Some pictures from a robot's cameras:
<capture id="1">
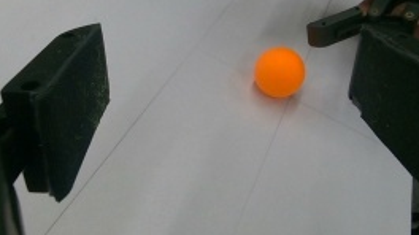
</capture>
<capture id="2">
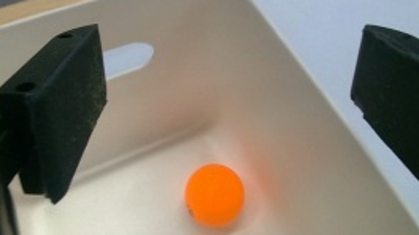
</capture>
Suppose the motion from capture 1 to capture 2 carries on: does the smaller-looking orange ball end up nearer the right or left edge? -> Left
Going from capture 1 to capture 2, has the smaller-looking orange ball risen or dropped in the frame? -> Dropped
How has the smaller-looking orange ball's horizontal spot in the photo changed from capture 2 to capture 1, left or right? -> Right
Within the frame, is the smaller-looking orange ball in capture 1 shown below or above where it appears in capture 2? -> Above
